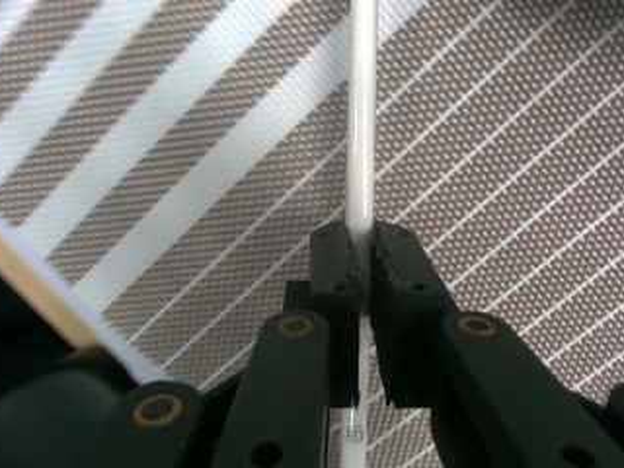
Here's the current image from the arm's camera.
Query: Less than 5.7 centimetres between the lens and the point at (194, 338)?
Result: No.
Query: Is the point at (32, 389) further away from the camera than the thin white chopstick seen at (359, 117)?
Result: Yes.
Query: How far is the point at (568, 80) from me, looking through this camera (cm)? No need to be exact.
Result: The depth is 11 centimetres.
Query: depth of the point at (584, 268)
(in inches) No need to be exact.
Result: Its depth is about 5 inches.
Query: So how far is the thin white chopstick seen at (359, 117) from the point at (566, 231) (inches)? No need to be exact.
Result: Around 3 inches, point to point.
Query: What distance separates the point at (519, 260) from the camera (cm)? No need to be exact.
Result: Estimated at 12 centimetres.
